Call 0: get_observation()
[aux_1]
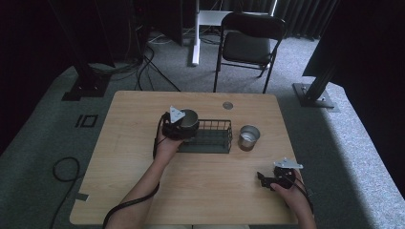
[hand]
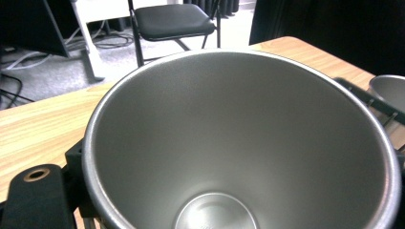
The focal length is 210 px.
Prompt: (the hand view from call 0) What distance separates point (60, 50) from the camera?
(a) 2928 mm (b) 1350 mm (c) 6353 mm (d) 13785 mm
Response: (b)

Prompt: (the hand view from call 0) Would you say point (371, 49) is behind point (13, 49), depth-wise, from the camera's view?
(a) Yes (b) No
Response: (b)

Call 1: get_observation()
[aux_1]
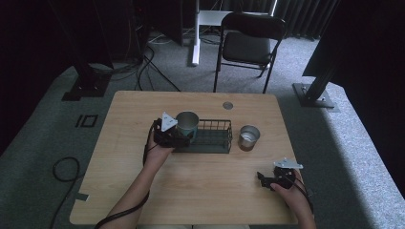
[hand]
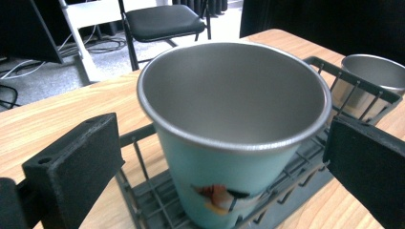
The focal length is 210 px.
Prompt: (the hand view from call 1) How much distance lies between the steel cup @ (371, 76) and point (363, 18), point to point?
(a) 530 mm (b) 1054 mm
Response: (b)

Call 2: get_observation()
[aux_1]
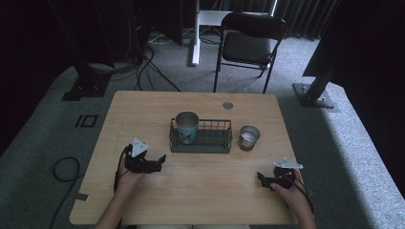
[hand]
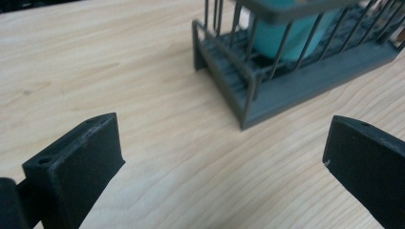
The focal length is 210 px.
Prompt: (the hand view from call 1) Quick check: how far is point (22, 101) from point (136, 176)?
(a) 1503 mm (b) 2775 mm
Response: (a)

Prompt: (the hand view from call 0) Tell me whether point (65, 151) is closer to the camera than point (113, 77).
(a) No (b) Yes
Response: (b)

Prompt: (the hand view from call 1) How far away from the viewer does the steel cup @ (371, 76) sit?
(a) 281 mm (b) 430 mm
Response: (a)

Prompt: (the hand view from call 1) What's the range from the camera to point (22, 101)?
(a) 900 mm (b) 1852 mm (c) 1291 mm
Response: (c)

